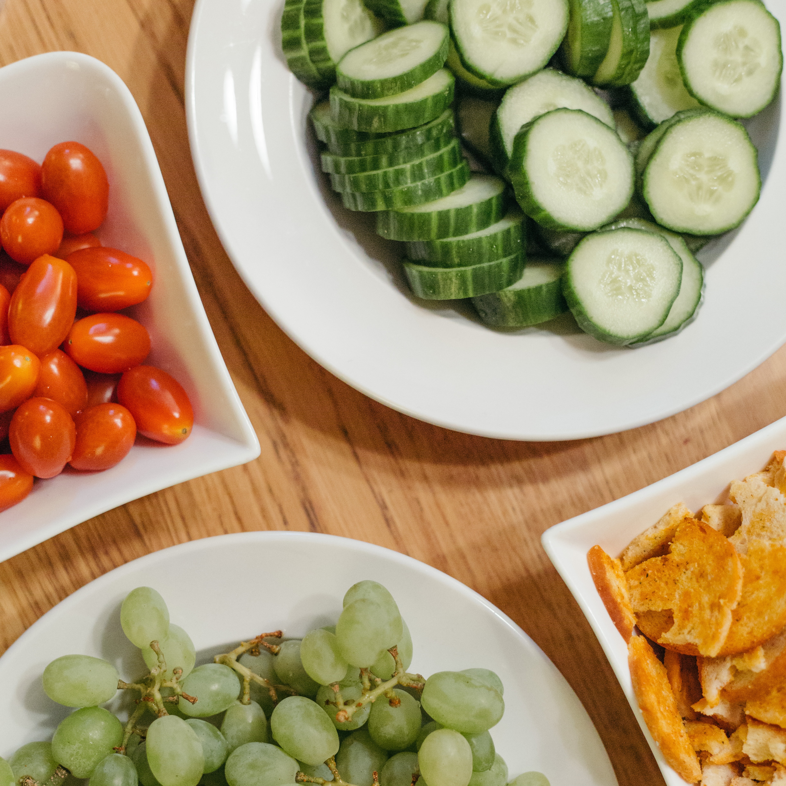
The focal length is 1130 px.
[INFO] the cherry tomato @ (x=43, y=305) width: 0.019 m
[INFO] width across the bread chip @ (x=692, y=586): 0.042 m
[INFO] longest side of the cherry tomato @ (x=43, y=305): 0.028 m
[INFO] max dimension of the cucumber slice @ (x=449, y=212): 0.042 m
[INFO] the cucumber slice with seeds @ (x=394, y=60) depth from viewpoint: 0.348 m
